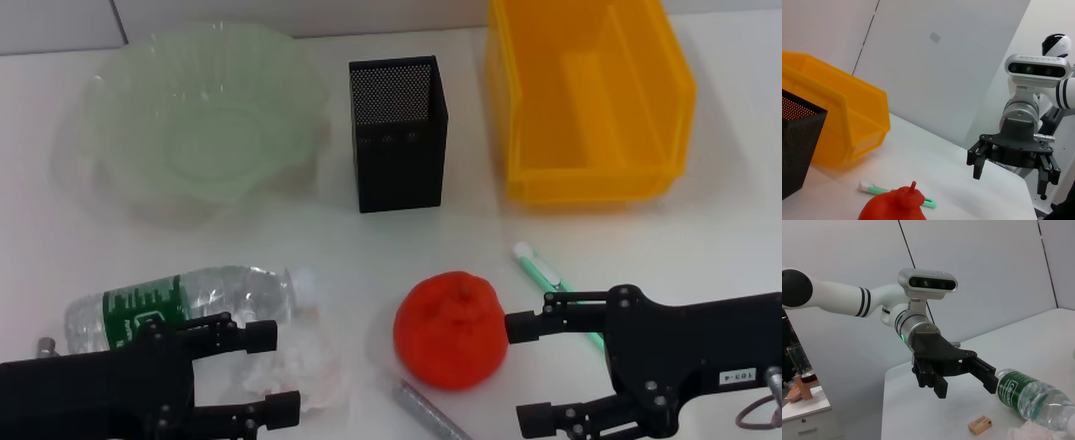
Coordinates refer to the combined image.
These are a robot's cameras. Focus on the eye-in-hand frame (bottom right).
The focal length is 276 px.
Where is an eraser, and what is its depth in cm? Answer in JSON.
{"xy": [979, 424], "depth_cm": 43.5}
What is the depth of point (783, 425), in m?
1.39
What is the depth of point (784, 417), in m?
1.39
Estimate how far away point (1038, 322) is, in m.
0.84
